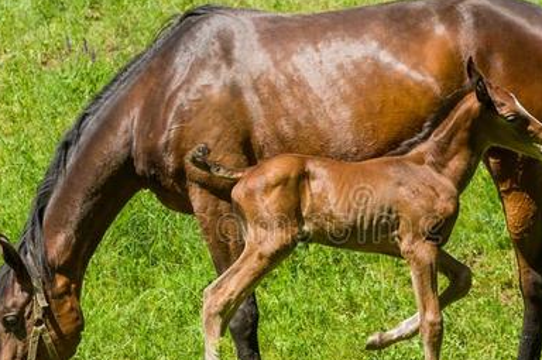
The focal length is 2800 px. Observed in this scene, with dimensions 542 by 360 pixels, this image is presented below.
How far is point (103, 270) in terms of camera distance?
2029 centimetres

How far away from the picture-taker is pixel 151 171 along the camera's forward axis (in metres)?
15.8

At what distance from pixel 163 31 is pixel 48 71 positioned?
781 centimetres

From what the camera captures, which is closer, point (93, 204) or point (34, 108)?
point (93, 204)

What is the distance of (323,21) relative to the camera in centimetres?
1629

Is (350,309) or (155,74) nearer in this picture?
(155,74)

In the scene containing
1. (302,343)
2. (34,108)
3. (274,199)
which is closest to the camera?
(274,199)

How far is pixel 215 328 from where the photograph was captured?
14.5 meters

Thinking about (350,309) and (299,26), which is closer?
(299,26)

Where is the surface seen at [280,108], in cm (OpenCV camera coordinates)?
(5, -41, 1583)

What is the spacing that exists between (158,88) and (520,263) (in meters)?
2.49

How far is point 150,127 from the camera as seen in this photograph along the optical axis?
51.6ft

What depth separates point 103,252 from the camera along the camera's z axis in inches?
812

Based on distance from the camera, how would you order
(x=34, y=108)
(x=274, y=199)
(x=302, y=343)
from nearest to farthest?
(x=274, y=199) → (x=302, y=343) → (x=34, y=108)

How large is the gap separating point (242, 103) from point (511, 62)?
5.10 ft

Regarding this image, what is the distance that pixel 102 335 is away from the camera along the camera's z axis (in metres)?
18.7

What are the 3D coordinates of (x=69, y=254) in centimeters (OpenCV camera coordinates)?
(-114, 42, 1588)

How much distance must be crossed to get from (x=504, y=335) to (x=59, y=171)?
4151 millimetres

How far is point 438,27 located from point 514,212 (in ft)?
3.96

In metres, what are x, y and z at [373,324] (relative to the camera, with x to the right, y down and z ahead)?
(0.70, 0.99, 19.22)

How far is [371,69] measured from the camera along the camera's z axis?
1582cm

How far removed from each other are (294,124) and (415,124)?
2.26 feet

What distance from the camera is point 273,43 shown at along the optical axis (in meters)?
16.1
